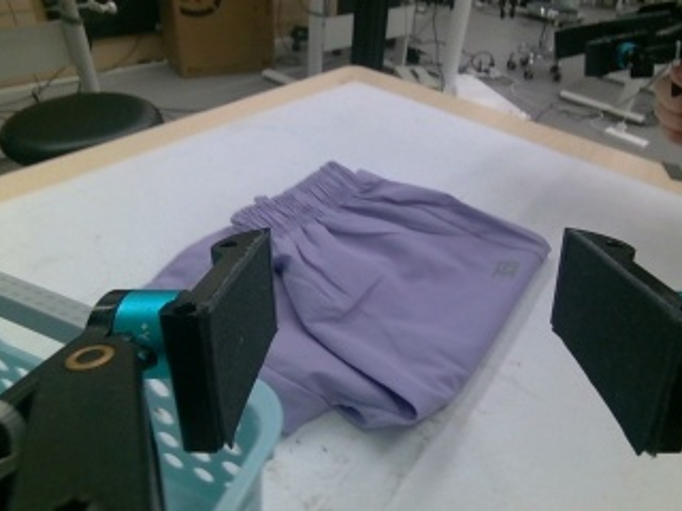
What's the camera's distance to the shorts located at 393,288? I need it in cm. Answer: 30.4 centimetres
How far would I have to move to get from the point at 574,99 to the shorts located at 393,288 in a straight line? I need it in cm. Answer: 305.9 centimetres
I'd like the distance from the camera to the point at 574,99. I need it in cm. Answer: 280.5 centimetres
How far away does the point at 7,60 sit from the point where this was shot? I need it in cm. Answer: 158.9 centimetres
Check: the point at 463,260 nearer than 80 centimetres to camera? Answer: yes
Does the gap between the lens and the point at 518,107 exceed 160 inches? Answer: no
